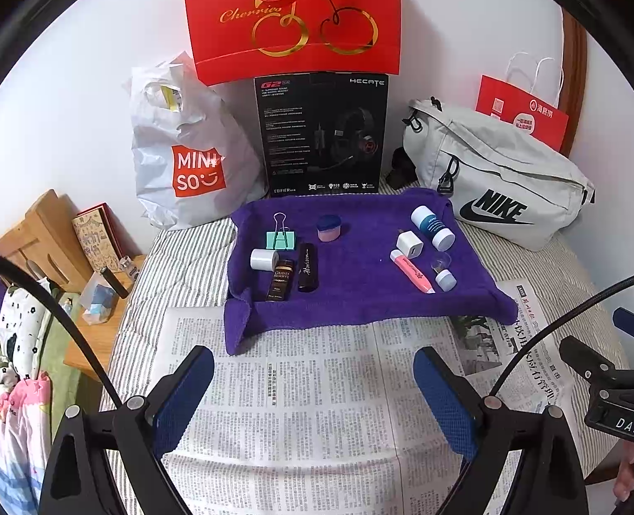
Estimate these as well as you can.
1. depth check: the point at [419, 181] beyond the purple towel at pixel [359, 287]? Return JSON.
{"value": true}
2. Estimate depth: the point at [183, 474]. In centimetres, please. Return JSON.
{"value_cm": 16.1}
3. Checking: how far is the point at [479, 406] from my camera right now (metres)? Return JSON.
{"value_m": 0.060}
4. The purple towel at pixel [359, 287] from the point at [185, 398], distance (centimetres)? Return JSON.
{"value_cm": 26.8}
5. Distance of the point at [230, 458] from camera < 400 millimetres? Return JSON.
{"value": true}
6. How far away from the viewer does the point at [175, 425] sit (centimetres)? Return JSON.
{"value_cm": 6.2}
